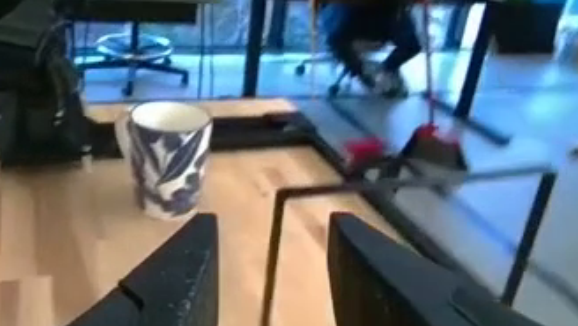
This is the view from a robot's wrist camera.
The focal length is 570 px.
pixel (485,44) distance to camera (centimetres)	322
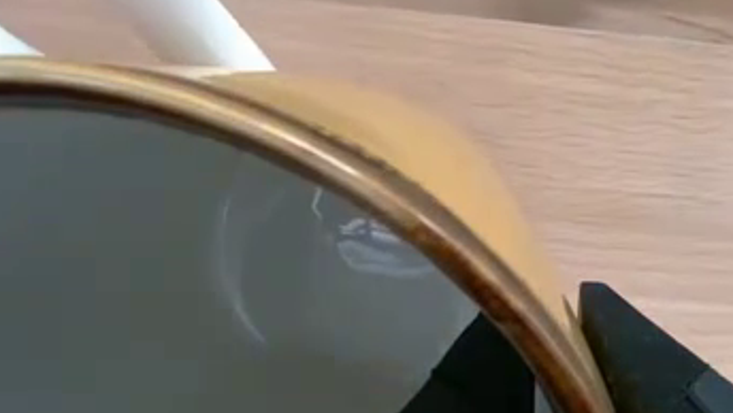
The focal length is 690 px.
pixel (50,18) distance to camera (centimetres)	22
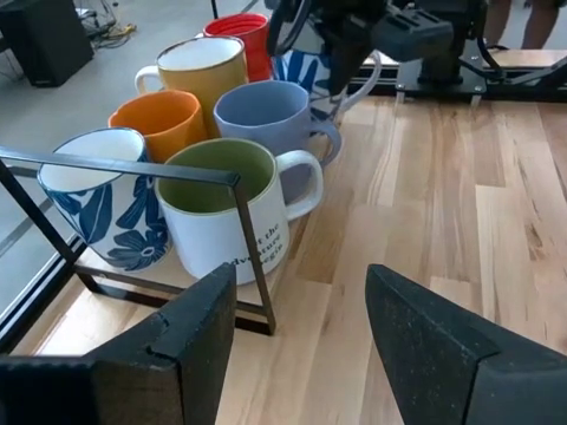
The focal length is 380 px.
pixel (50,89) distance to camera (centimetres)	299
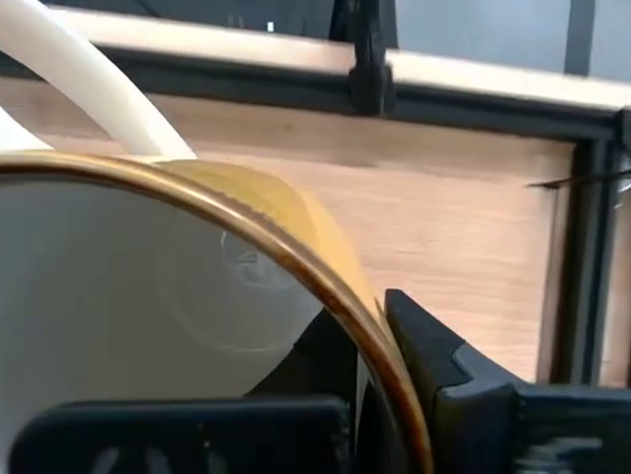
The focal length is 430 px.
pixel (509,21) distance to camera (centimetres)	29
